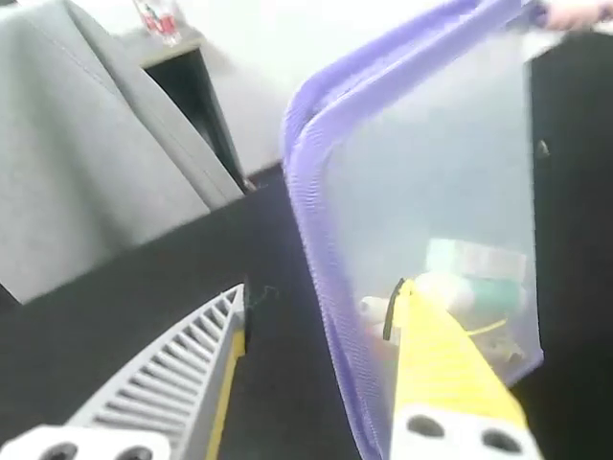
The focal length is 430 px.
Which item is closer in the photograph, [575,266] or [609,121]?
[575,266]

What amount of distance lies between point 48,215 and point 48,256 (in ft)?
0.180

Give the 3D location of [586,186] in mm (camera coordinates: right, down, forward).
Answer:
(296, -39, 444)

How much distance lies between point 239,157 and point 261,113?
0.184 metres

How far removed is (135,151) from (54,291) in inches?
8.30

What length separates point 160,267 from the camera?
51.8 centimetres

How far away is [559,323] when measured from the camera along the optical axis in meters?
0.321

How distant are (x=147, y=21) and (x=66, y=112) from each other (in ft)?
3.236

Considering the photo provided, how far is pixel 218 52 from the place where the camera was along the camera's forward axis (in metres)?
1.469

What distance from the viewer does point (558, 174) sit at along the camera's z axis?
18.63 inches

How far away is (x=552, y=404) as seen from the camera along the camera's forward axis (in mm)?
274

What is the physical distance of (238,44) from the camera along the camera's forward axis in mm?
1475

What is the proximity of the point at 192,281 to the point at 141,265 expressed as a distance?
9.5cm

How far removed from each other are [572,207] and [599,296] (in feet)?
0.396

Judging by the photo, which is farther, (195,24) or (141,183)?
(195,24)

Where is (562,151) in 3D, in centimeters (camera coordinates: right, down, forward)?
(31.0, -8.4, 50.8)

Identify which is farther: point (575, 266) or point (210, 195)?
point (210, 195)

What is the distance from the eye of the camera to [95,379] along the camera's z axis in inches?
15.28

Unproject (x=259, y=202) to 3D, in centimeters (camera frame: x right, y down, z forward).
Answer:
(-5.0, -3.0, 59.5)

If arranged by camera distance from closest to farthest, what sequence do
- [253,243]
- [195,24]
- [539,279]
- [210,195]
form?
[539,279] < [253,243] < [210,195] < [195,24]

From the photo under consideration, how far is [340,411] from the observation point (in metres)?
0.304

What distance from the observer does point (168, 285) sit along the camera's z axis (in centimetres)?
48.4

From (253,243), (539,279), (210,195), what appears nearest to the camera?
(539,279)
